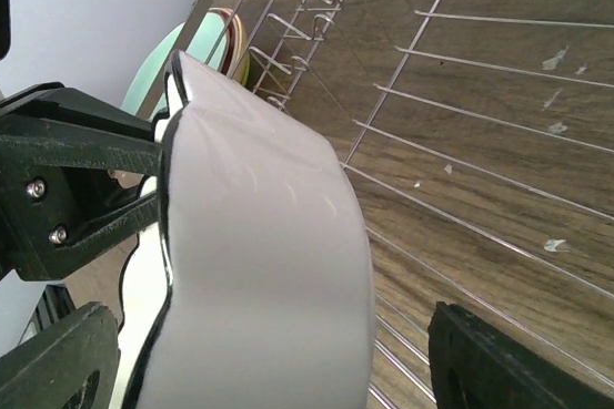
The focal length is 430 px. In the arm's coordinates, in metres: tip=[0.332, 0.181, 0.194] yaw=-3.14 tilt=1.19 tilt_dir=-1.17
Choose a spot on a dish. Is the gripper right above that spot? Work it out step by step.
Dish: pixel (258, 285)
Going straight down, the gripper lands at: (540, 398)
Offset right in the picture ≈ 0.020 m (measured in the arm's xy plane; from this camera angle, the point appears left of the landing spot)
Offset up in the picture ≈ -0.001 m
Picture right, in the arm's axes = (cos(yaw), sin(yaw)) = (cos(-3.14), sin(-3.14)) = (-1.000, -0.002)
Picture up, in the arm's axes = (-sin(yaw), cos(yaw)) = (0.002, -1.000)
Move = offset right × picture right + offset up × picture up = 0.020 × (-1.000, -0.002) + (-0.001) × (0.002, -1.000) = (-0.020, 0.001) m
Target = tip + move = (0.332, 0.181) + (-0.020, 0.001) = (0.312, 0.182) m
Distance to move = √((-0.020)² + 0.001²) = 0.02002 m
Lined up (within 0.02 m)? 0.02002 ≥ 0.02, so no
